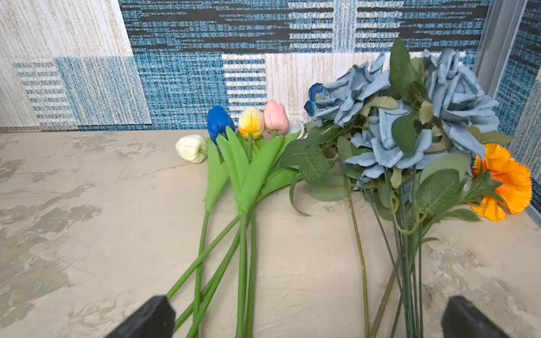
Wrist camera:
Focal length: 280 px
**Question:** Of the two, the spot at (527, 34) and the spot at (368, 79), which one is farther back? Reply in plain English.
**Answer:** My answer is the spot at (527, 34).

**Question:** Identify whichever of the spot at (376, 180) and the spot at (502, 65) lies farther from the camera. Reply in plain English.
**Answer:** Farther: the spot at (502, 65)

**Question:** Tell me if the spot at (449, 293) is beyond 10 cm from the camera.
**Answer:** Yes

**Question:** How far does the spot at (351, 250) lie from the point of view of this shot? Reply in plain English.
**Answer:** It's 27 cm away.

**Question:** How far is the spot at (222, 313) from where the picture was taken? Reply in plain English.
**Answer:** Roughly 23 cm from the viewpoint.

